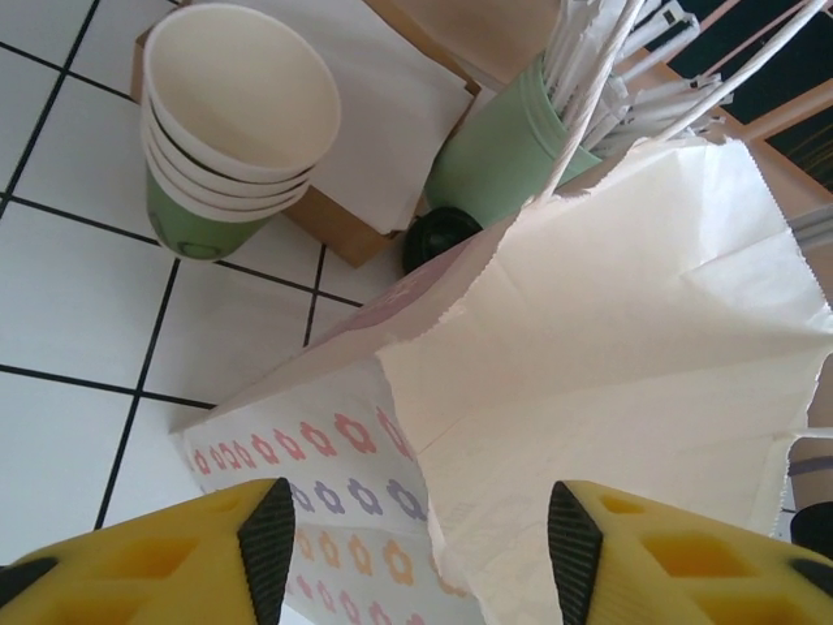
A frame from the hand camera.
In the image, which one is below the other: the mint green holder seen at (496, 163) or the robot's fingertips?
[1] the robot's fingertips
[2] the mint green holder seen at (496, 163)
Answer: [1] the robot's fingertips
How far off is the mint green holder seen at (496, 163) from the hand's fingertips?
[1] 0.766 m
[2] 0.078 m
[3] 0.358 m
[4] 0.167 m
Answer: [3] 0.358 m
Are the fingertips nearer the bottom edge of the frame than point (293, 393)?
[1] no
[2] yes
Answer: [2] yes
